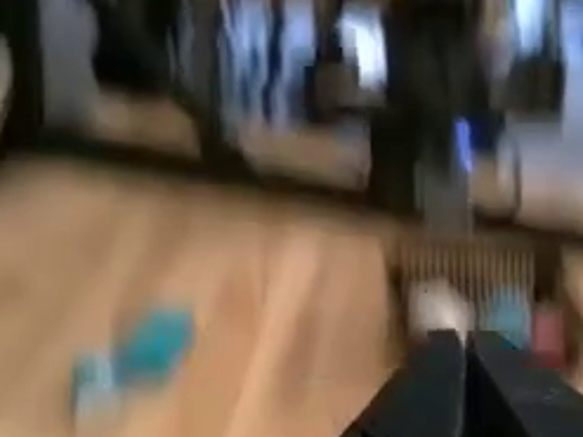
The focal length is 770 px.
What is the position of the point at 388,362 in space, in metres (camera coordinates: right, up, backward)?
(0.074, -0.108, -0.571)

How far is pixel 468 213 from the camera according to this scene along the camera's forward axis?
743mm

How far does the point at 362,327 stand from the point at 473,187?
0.883 ft

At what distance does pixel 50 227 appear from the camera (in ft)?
2.233

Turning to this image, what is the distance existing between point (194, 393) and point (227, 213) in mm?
249

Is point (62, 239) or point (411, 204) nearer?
point (62, 239)

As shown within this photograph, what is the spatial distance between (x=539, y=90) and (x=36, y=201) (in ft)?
1.458

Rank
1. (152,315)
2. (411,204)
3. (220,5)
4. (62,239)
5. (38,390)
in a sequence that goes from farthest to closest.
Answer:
1. (220,5)
2. (411,204)
3. (62,239)
4. (152,315)
5. (38,390)

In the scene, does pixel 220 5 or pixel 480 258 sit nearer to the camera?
pixel 480 258

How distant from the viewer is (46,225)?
26.89 inches

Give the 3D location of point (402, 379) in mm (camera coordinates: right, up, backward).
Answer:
(13, -18, -87)

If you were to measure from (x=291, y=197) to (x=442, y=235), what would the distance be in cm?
15.3

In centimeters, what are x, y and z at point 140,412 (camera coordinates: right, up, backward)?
(-9.4, -12.3, -50.4)

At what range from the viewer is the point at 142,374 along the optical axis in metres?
0.535

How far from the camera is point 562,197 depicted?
0.825 meters

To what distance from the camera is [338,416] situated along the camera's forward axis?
20.31 inches

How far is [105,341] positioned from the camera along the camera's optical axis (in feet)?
1.842

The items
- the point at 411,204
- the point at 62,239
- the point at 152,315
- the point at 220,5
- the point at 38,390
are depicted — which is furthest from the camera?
the point at 220,5

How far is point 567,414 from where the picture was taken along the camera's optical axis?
7.4cm

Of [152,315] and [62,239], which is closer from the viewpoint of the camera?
[152,315]

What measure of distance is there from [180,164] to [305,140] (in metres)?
0.159

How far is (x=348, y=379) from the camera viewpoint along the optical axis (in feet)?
1.806

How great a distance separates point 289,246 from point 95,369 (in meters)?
0.246
